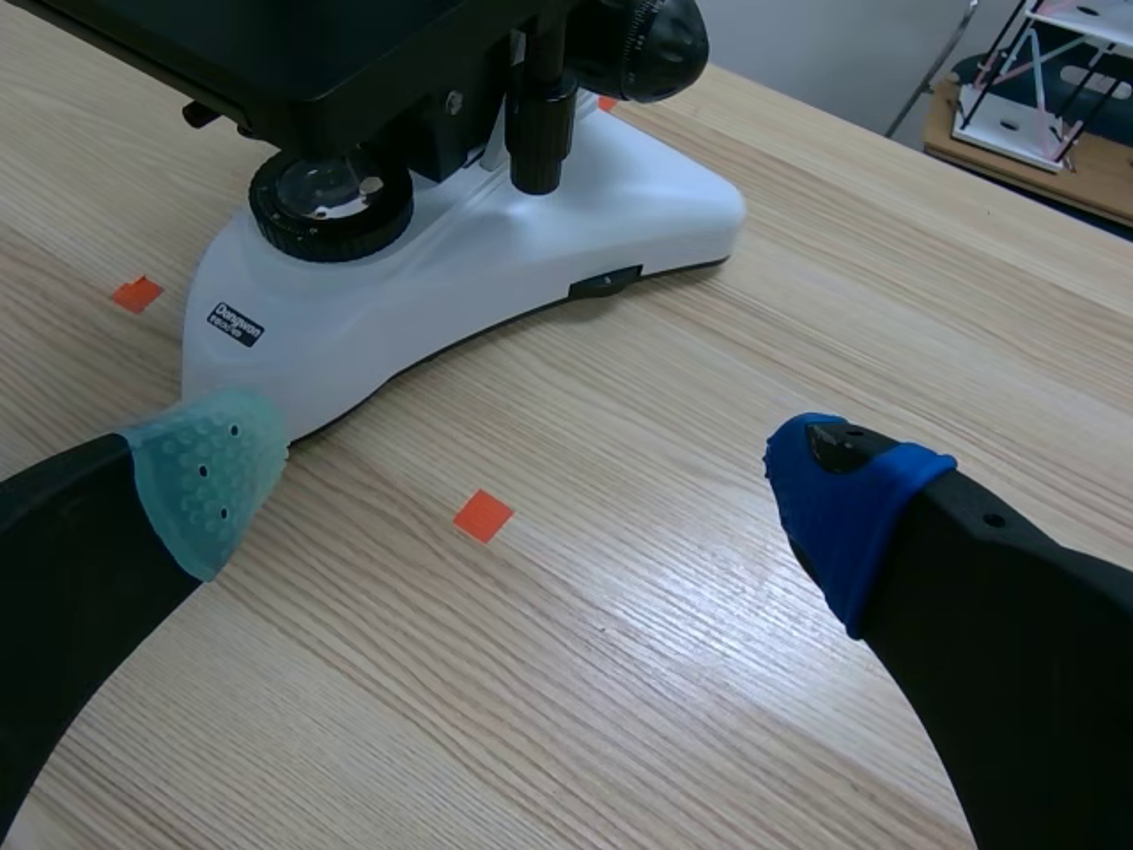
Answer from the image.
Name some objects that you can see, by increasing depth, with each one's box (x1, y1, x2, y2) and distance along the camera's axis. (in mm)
white microscope: [12, 0, 745, 439]; 294 mm
red tape square: [455, 491, 513, 544]; 304 mm
red tape square: [112, 276, 163, 315]; 346 mm
white shelf rack: [952, 0, 1133, 172]; 991 mm

